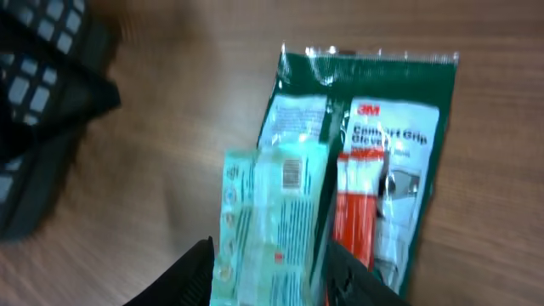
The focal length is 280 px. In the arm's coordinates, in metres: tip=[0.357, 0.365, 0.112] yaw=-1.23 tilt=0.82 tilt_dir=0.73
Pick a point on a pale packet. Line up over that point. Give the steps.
Pale packet: pixel (272, 204)
Spot straight below the gripper: (330, 247)
Gap right in the image ≈ -0.033 m
Gap up in the image ≈ 0.030 m
Image right, in the arm's axes = (cos(yaw), sin(yaw)) = (cos(-1.23), sin(-1.23)) = (0.334, -0.942)
Image up, in the arm's axes = (-sin(yaw), cos(yaw)) = (0.942, 0.334)
Move = gap right * image right + gap up * image up = -0.033 * (0.334, -0.942) + 0.030 * (0.942, 0.334) = (0.017, 0.041) m
Goal = tip + move = (0.357, 0.365) + (0.017, 0.041) = (0.374, 0.406) m
Length of the move = sqrt(0.017^2 + 0.041^2) = 0.044 m
Lined up before the move (within 0.02 m)? 0.044 >= 0.02, so no
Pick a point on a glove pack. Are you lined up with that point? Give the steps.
Glove pack: pixel (365, 76)
Spot straight below the gripper: (330, 247)
Gap right in the image ≈ 0.037 m
Gap up in the image ≈ 0.132 m
Image right, in the arm's axes = (cos(yaw), sin(yaw)) = (cos(-1.23), sin(-1.23)) = (0.334, -0.942)
Image up, in the arm's axes = (-sin(yaw), cos(yaw)) = (0.942, 0.334)
Move = gap right * image right + gap up * image up = 0.037 * (0.334, -0.942) + 0.132 * (0.942, 0.334) = (0.137, 0.009) m
Goal = tip + move = (0.357, 0.365) + (0.137, 0.009) = (0.494, 0.374) m
Length of the move = sqrt(0.137^2 + 0.009^2) = 0.137 m
Lined up (within 0.02 m)? 0.137 >= 0.02, so no
